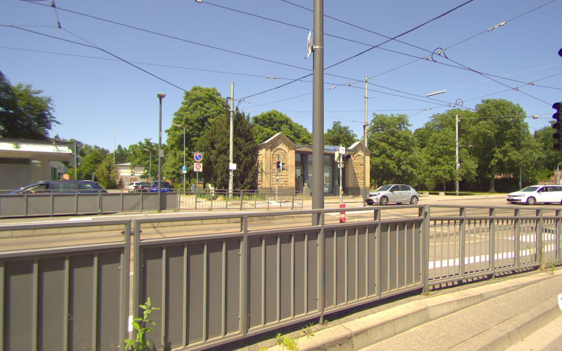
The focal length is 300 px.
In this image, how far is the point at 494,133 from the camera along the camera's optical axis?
157ft

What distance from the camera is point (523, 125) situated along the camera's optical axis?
145ft

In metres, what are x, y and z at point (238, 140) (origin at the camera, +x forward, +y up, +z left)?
(23.78, 2.65, 3.37)

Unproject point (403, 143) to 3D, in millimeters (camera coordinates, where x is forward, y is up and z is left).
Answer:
(32708, 3353, -13510)

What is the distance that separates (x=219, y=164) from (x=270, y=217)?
12.2 meters

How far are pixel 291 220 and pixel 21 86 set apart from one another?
28.7 meters

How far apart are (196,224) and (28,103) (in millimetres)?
25144

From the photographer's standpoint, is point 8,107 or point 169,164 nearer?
point 8,107

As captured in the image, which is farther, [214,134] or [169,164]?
[169,164]

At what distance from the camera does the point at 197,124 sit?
38.2 metres

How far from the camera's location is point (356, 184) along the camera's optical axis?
1153 inches

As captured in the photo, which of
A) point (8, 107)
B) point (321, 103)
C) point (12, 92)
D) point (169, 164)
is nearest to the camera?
point (321, 103)

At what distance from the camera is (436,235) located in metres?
8.08

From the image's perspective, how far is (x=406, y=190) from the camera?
20674 mm

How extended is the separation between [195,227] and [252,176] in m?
15.7

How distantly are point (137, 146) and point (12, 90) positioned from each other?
3512 cm

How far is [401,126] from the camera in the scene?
113ft

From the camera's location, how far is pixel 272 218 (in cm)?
1176

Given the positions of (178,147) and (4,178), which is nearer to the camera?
(4,178)

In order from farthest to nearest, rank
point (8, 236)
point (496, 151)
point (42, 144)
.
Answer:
1. point (496, 151)
2. point (42, 144)
3. point (8, 236)

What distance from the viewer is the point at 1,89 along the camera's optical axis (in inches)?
994

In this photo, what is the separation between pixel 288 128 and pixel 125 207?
34.0 meters

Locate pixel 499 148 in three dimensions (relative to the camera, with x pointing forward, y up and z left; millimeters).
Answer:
(44625, 3918, -33096)
